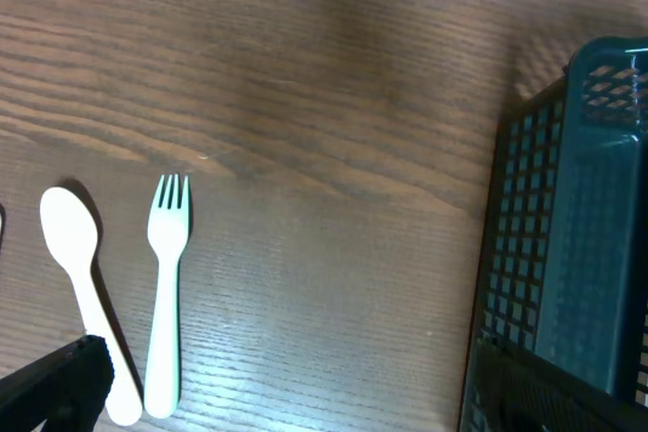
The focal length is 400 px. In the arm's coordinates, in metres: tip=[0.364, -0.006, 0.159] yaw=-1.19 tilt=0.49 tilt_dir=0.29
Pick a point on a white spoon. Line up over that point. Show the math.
White spoon: pixel (69, 226)
Going straight down, the gripper lands at: (274, 277)
Error right in the image ≈ -0.133 m
Error up in the image ≈ 0.032 m
Image right, in the arm's axes = (cos(yaw), sin(yaw)) = (cos(-1.19), sin(-1.19)) = (0.372, -0.928)
Image up, in the arm's axes = (-sin(yaw), cos(yaw)) = (0.928, 0.372)
Move = error right × image right + error up × image up = -0.133 × (0.372, -0.928) + 0.032 × (0.928, 0.372) = (-0.020, 0.135) m
Goal = tip + move = (0.364, -0.006) + (-0.020, 0.135) = (0.344, 0.129) m
Length of the move = √((-0.020)² + 0.135²) = 0.136 m
Already lined up (within 0.02 m)? 0.136 ≥ 0.02, so no
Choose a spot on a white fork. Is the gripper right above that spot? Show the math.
White fork: pixel (169, 216)
Going straight down, the gripper lands at: (274, 277)
Error right in the image ≈ -0.068 m
Error up in the image ≈ 0.039 m
Image right, in the arm's axes = (cos(yaw), sin(yaw)) = (cos(-1.19), sin(-1.19)) = (0.372, -0.928)
Image up, in the arm's axes = (-sin(yaw), cos(yaw)) = (0.928, 0.372)
Move = error right × image right + error up × image up = -0.068 × (0.372, -0.928) + 0.039 × (0.928, 0.372) = (0.011, 0.078) m
Goal = tip + move = (0.364, -0.006) + (0.011, 0.078) = (0.375, 0.072) m
Length of the move = √(0.011² + 0.078²) = 0.079 m
Lined up (within 0.02 m)? 0.079 ≥ 0.02, so no
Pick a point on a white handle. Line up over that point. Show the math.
White handle: pixel (160, 401)
Going straight down, the gripper lands at: (274, 277)
Error right in the image ≈ -0.074 m
Error up in the image ≈ -0.081 m
Image right, in the arm's axes = (cos(yaw), sin(yaw)) = (cos(-1.19), sin(-1.19)) = (0.372, -0.928)
Image up, in the arm's axes = (-sin(yaw), cos(yaw)) = (0.928, 0.372)
Move = error right × image right + error up × image up = -0.074 × (0.372, -0.928) + (-0.081) × (0.928, 0.372) = (-0.103, 0.039) m
Goal = tip + move = (0.364, -0.006) + (-0.103, 0.039) = (0.261, 0.033) m
Length of the move = √((-0.103)² + 0.039²) = 0.110 m
Already lined up (within 0.02 m)? 0.110 ≥ 0.02, so no
